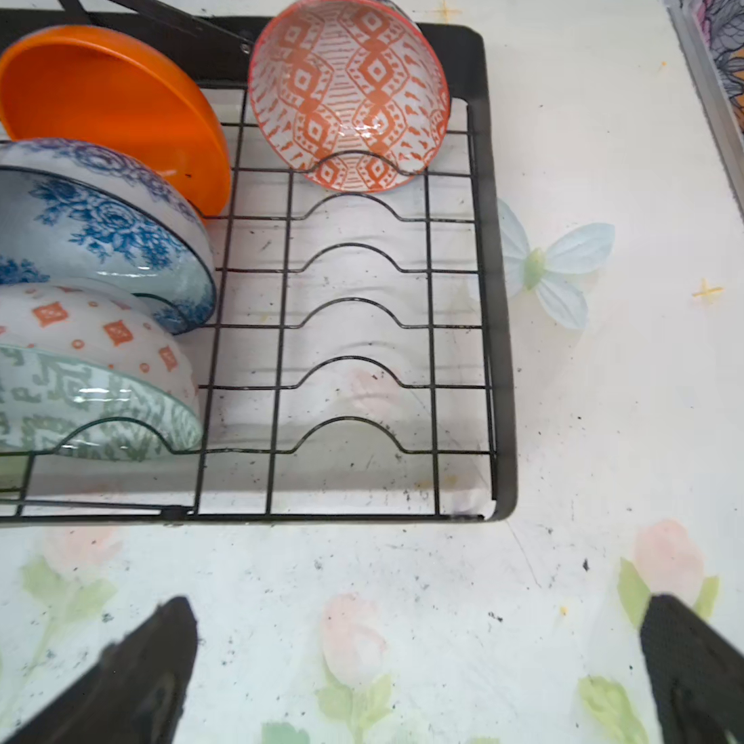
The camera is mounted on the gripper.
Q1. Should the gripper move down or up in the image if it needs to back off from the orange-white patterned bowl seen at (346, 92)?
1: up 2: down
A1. 2

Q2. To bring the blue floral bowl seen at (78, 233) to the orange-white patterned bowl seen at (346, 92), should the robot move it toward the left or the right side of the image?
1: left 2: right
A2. 2

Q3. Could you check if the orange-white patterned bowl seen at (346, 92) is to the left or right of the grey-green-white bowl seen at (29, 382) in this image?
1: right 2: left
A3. 1

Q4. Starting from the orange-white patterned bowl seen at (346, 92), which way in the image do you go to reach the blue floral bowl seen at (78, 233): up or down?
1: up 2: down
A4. 2

